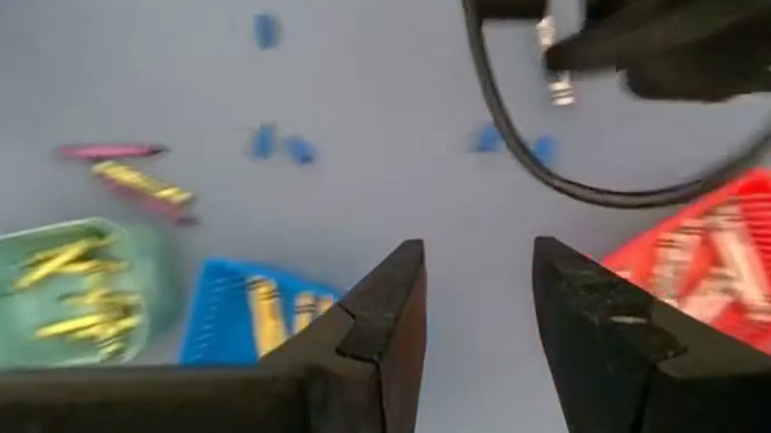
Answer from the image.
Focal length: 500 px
Question: what's the in-plane offset to the yellow crayon near (x=269, y=330) from the tool tip's line
Give it in cm. Spell it out.
Answer: left by thirteen centimetres and down by nineteen centimetres

Question: how far in front of the tool tip is the pink crayon near (x=95, y=152), along the approach
Give it in cm. Spell it out.
Answer: twenty-nine centimetres

Question: How far must the arm move sideways so the gripper is aligned with the pink crayon near (x=95, y=152)? Give it in cm. Spell it out.
Answer: left by twenty-eight centimetres

Question: Guess how far the yellow crayon near (x=269, y=330) is from the lens. Give it in cm. Spell it out.
Answer: thirty-nine centimetres

